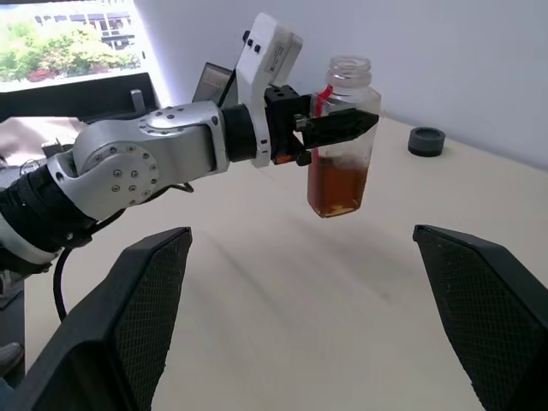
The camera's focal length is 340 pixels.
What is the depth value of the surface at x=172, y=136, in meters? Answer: 0.242 m
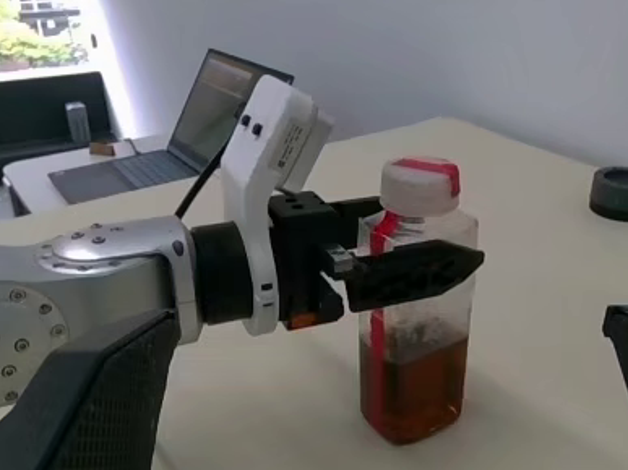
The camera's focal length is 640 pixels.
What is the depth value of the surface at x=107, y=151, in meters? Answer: 1.084 m
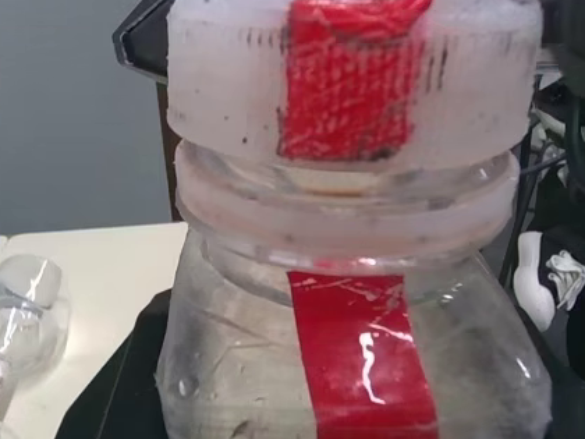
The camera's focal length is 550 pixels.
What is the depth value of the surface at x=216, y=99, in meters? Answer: 0.058 m
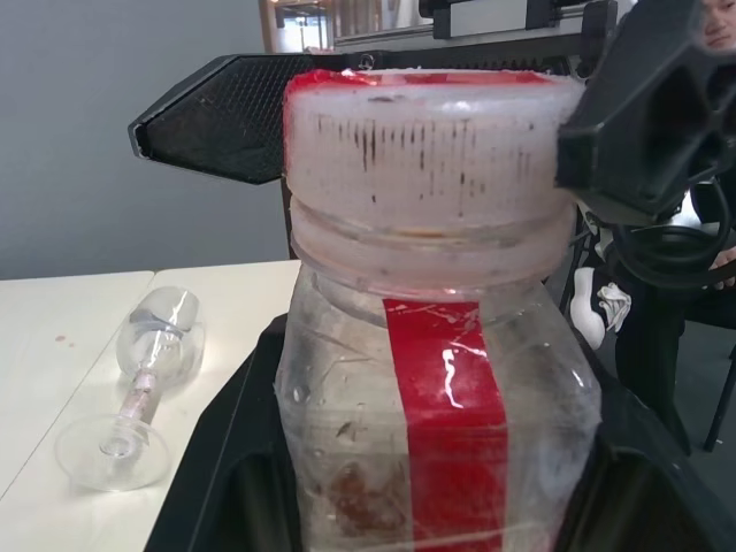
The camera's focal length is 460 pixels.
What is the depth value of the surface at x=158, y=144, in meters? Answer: 0.079 m
